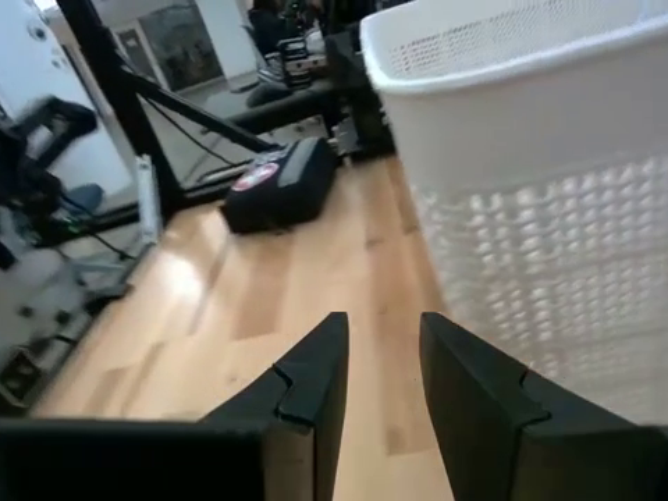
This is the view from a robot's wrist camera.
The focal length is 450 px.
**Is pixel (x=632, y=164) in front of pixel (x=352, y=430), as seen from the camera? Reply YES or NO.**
YES.

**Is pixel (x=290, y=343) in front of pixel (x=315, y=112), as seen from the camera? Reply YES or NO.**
YES.

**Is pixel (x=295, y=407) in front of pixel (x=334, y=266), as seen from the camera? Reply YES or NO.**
YES.

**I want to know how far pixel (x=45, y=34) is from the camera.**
3.659 m.

